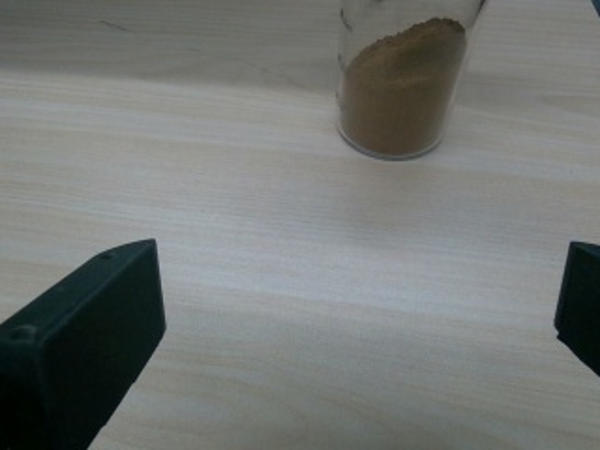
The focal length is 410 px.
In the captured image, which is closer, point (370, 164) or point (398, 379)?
point (398, 379)

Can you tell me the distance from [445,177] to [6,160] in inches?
8.82

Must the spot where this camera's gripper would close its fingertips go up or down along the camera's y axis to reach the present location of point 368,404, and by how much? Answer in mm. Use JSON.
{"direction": "down", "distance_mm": 54}

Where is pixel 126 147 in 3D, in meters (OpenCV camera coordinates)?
(-0.091, -0.041, 0.219)

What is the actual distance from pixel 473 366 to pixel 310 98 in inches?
6.58

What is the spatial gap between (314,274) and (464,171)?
95mm

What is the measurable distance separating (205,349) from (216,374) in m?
0.01

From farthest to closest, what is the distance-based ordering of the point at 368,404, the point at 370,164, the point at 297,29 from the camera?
the point at 297,29
the point at 370,164
the point at 368,404

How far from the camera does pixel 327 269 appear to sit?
16.9cm

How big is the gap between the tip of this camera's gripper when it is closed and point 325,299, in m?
0.06

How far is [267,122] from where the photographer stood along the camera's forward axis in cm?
22.7

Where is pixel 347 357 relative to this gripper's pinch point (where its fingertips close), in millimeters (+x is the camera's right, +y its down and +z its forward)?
(3, 42, 35)

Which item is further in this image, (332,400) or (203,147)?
(203,147)

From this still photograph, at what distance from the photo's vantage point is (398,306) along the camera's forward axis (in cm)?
15.8

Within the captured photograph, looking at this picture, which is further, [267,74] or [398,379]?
[267,74]

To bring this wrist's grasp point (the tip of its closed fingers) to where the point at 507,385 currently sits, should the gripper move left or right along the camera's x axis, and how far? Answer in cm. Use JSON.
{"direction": "right", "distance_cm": 5.8}

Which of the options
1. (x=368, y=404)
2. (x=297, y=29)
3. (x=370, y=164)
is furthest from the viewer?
(x=297, y=29)

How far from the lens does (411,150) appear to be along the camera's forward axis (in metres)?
0.20

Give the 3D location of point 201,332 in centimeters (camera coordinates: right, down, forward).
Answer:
(-3.7, 4.1, 15.5)

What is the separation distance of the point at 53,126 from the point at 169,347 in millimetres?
156

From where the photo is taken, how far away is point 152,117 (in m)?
0.23

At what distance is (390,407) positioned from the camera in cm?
13.6

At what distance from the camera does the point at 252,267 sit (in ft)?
0.56

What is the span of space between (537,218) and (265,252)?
0.406ft

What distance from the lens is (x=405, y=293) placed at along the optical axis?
161 mm

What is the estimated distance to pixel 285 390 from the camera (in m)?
0.14

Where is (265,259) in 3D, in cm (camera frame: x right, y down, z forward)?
(-1.4, 1.5, 17.4)
